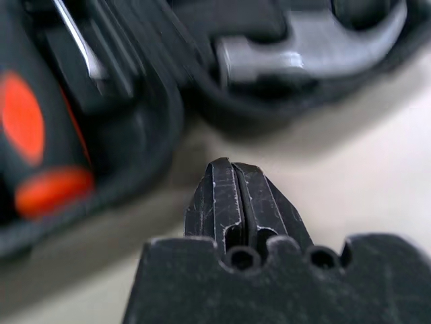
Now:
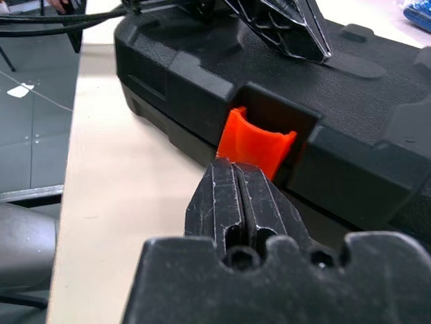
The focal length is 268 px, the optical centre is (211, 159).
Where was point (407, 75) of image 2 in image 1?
out of view
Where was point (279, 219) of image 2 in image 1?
on the gripper
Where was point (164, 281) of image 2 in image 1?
on the gripper
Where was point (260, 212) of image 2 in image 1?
on the gripper
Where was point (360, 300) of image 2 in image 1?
on the gripper
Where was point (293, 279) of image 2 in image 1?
on the gripper
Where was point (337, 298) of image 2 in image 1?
on the gripper
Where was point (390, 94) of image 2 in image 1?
out of view
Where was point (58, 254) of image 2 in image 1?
out of view
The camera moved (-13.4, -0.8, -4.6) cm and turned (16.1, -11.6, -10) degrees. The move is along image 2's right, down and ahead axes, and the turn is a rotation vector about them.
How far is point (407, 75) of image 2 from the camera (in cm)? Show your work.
Same point in image 1: out of view, so can't triangulate
Depth ~ 13.1 cm
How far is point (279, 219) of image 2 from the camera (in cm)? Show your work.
Same point in image 1: it moves with the camera, so can't triangulate
Depth ~ 6.3 cm
